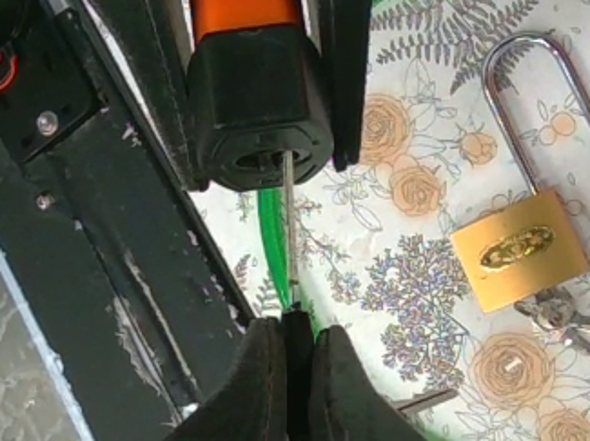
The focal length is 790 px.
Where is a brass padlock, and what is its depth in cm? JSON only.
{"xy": [518, 247], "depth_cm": 38.7}
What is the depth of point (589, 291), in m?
0.391
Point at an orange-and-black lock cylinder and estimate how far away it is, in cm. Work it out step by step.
Location: (255, 66)
Opposite edges: (195, 39), (304, 24)
Size in pixels = √((304 − 195)² + (39 − 24)²) = 110 px
Physical size ≈ 1.7 cm
Depth = focal length × physical size ÷ size in pixels = 790 × 1.7 ÷ 110 = 12.2 cm
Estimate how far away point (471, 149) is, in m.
0.413
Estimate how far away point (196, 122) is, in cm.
13.0
